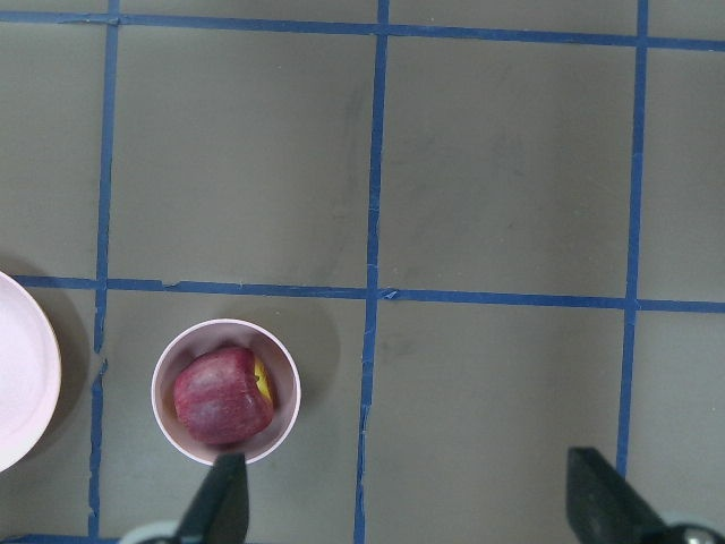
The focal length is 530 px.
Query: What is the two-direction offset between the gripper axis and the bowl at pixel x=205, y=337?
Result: It's 150 mm to the left and 26 mm down in the gripper's frame.
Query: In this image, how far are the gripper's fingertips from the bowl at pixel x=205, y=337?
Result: About 323 mm from the bowl at pixel x=205, y=337.
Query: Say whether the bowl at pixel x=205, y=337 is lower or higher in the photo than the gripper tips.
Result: In the photo, the bowl at pixel x=205, y=337 appears higher than the gripper tips.
